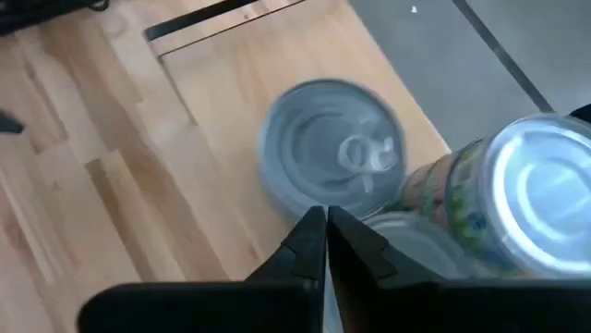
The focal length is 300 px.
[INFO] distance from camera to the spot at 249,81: 28.0 cm
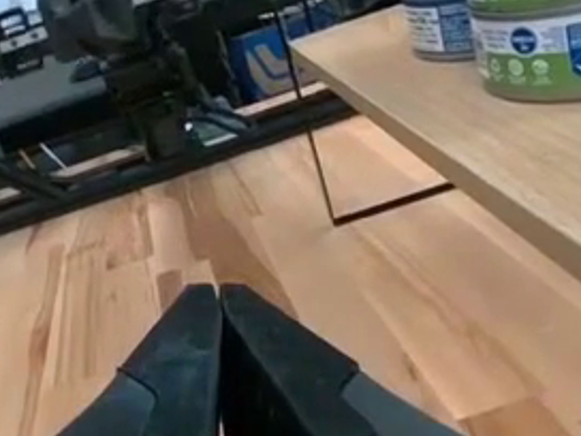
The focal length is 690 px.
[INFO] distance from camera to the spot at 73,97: 102.7 cm
